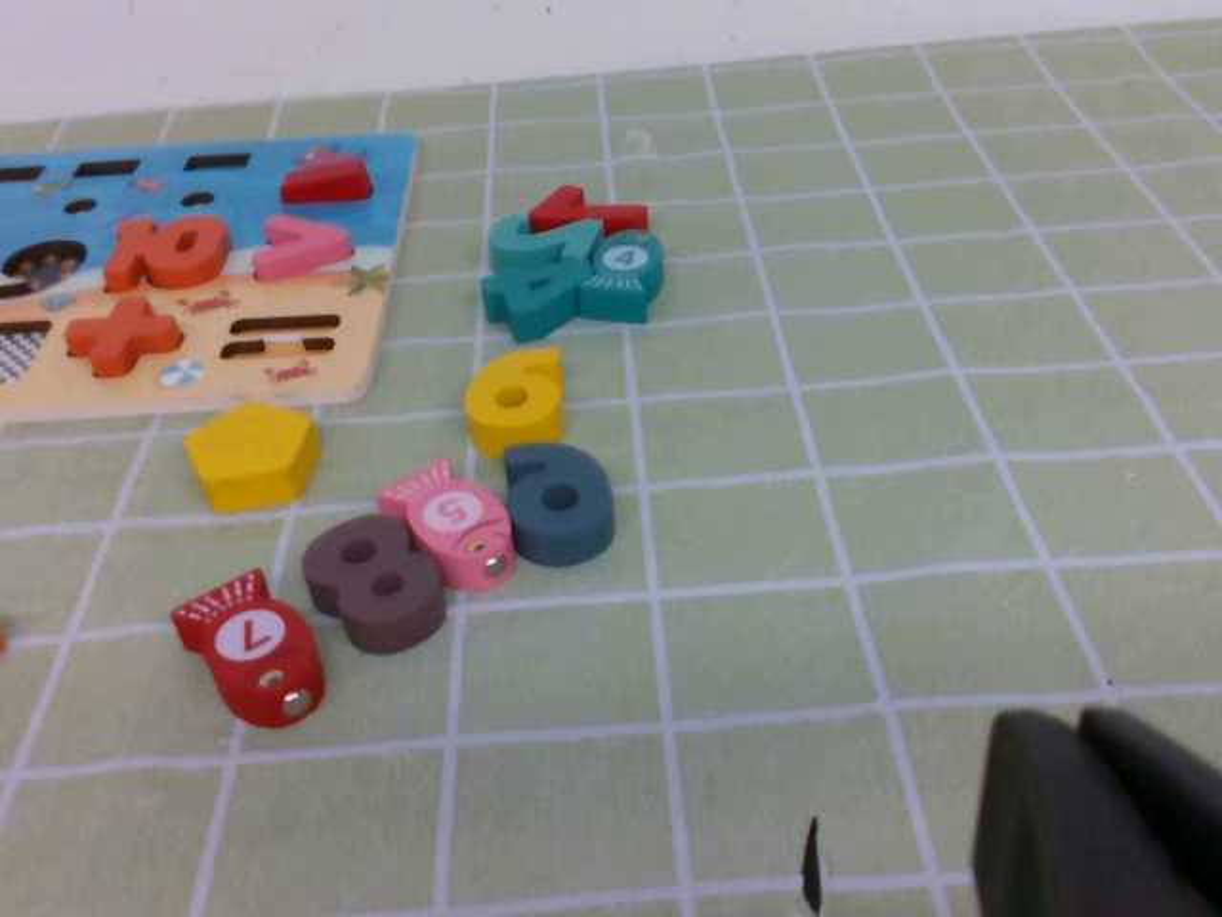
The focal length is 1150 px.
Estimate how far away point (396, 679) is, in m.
0.28
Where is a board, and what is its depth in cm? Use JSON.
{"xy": [294, 339], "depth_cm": 39.1}
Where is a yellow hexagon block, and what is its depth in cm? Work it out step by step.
Position in the image: (252, 453)
Edges: (201, 481), (315, 432)
Apparent size = sqrt((315 - 201)**2 + (481 - 432)**2) = 124 px
Real size ~ 3.5 cm
Depth = focal length * real size / apparent size = 1150 * 3.5 / 124 = 32.5 cm
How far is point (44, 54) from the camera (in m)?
0.56
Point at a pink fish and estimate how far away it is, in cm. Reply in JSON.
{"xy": [455, 520], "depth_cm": 30.9}
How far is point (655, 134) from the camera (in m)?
0.51
